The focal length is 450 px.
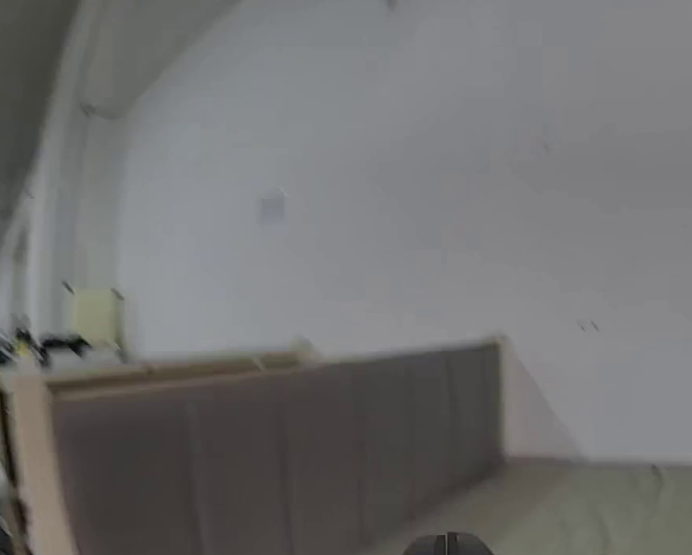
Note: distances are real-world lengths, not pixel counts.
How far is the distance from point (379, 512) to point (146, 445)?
1.562 feet

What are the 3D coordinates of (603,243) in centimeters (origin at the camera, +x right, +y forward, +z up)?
(68.9, 108.6, 11.5)

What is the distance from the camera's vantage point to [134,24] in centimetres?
306.7

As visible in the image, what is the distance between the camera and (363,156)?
1.723 m

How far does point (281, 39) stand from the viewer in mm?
2215

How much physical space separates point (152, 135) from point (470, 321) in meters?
3.020

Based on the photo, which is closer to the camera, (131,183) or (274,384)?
(274,384)

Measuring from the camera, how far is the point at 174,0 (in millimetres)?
2846

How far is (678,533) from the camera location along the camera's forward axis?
1.781ft

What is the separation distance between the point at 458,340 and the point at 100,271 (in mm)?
3613

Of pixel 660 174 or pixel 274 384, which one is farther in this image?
pixel 660 174

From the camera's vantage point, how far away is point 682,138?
3.095ft

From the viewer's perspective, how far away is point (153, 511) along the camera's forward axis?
18.48 inches

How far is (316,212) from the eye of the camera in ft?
6.158

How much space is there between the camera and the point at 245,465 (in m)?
0.577

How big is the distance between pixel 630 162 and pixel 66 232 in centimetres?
423.1

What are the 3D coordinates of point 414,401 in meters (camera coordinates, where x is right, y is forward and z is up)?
(0.136, 0.879, -0.250)

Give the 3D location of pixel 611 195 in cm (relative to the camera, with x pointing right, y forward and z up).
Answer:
(70.9, 107.9, 25.1)

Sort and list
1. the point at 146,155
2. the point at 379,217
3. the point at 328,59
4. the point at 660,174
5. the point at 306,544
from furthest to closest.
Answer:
the point at 146,155, the point at 328,59, the point at 379,217, the point at 660,174, the point at 306,544

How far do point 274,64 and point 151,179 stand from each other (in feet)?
4.875

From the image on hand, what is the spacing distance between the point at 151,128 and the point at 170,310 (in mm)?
1537

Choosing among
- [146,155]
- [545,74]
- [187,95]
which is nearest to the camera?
[545,74]
